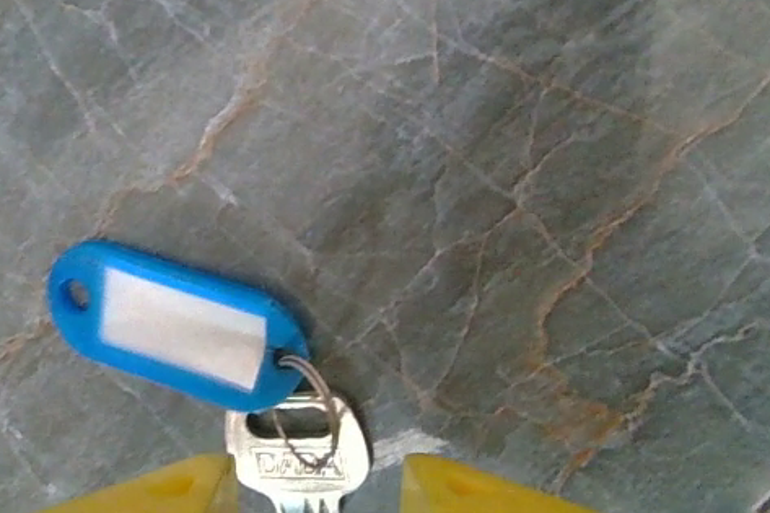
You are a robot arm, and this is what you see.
In the end effector frame, what up/down move lines me up with the key @ (310,486)? Answer in a sentence.
That's 1.3 cm down, gripper frame.
Exercise: find the lateral displacement from the fingertips to the key @ (310,486). Tell me briefly.
0.2 cm left, roughly.
Looking down the gripper's axis, how far ahead of the tips is the key @ (310,486)? Tell me briefly.
Still 1.2 cm.
